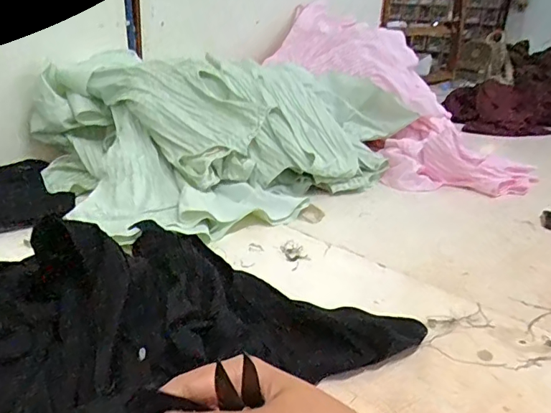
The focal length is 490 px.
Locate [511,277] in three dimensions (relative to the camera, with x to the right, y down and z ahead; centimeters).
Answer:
(38.8, 11.8, 80.1)

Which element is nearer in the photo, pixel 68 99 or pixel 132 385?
pixel 132 385

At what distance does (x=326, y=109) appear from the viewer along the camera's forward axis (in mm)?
1299

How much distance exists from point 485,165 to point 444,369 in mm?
766

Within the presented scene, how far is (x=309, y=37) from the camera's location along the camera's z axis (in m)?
1.573

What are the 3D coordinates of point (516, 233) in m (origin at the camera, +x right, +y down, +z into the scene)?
(0.472, 0.053, 0.952)

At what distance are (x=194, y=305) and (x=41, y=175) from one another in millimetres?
633

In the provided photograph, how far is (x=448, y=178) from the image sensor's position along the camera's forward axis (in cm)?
119.0

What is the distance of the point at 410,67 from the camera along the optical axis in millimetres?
1420

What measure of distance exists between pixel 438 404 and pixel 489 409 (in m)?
0.054

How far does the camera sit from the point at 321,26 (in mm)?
1581

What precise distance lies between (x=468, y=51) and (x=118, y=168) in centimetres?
220.7

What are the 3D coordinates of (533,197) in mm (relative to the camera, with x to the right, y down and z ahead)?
(589, -20, 1110)

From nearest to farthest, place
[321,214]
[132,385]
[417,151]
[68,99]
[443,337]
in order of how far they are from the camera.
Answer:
[132,385] → [443,337] → [321,214] → [68,99] → [417,151]

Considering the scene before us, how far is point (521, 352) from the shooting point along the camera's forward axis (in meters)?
0.617

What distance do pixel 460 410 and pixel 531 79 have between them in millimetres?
2322

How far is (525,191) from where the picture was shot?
1153 millimetres

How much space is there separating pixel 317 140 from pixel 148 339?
2.337 ft

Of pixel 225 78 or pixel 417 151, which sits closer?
pixel 225 78

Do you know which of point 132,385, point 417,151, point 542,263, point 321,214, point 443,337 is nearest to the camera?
point 132,385

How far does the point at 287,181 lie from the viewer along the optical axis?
3.585ft

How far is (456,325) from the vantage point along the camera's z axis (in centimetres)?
65.9
